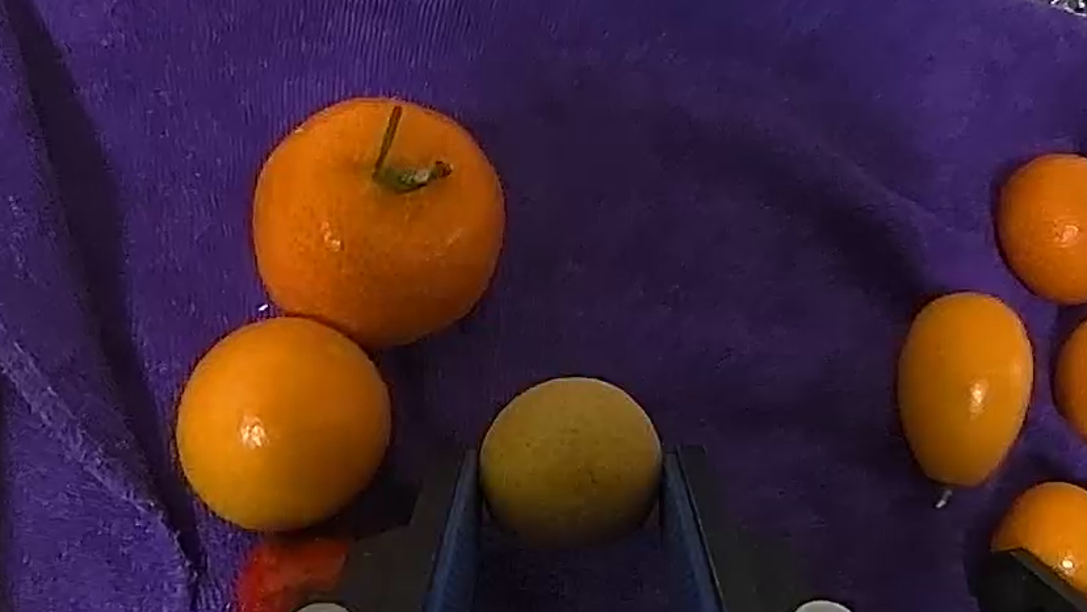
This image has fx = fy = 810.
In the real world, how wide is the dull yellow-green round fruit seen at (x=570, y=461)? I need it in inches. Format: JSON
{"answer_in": 1.1}
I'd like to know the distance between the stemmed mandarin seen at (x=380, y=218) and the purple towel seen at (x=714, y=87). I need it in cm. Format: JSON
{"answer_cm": 10.3}
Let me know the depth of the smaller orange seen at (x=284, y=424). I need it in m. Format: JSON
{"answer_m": 0.107}
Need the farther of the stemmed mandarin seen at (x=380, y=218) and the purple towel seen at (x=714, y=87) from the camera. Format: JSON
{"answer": "purple towel"}
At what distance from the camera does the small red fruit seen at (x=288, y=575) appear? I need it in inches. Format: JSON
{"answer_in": 4.3}
